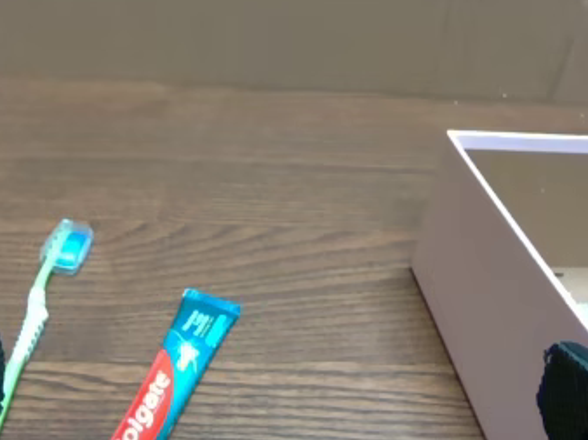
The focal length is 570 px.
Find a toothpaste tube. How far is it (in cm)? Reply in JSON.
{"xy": [207, 315], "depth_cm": 31.5}
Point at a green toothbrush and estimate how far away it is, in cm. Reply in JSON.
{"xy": [68, 242], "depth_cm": 35.8}
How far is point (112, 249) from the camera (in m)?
0.370
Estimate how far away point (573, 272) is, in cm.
38.4
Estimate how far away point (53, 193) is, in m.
0.418
